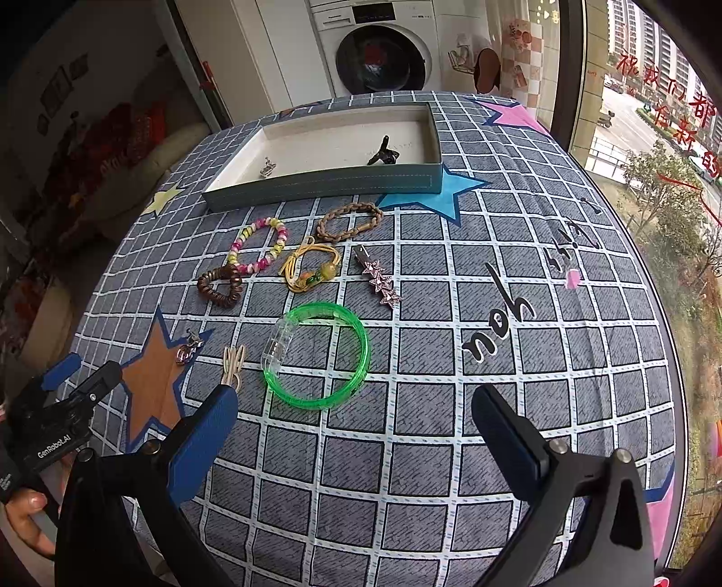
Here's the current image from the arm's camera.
* **distance from camera to the point at [318, 256]:** 0.243 m
* **the point at [308, 387] distance to camera:** 0.186 m
* **camera distance difference the point at [312, 81] vs the point at [489, 118]:** 0.812 m
* **the point at [496, 325] observed depth:** 0.180 m
